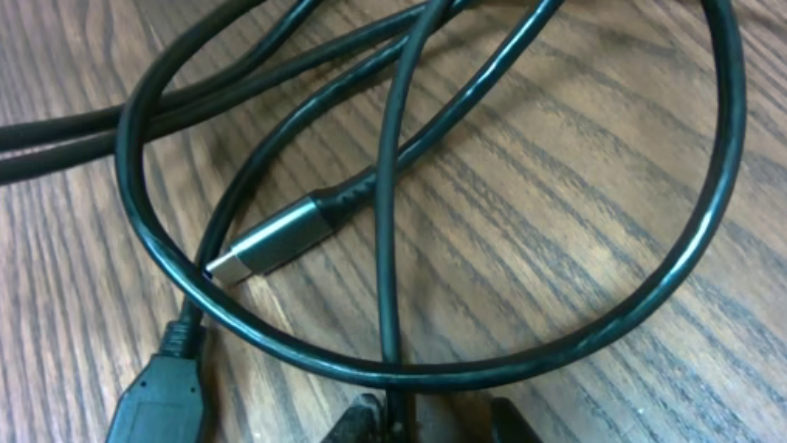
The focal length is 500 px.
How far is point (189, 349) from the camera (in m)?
0.11
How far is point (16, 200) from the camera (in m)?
0.13
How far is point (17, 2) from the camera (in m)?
0.17
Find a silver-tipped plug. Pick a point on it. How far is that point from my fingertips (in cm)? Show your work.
Where the fingertips would meet: pixel (442, 423), depth: about 9.5 cm
Silver-tipped plug: pixel (290, 233), depth: about 11.0 cm
Forward = object depth - fingertip depth = 11.0 - 9.5 = 1.5 cm
Right of the fingertips: about -3.3 cm
Down from the fingertips: about -3.6 cm
Distance = sqrt(forward^2 + right^2 + down^2) = sqrt(1.5^2 + (-3.3)^2 + (-3.6)^2) = 5.1 cm
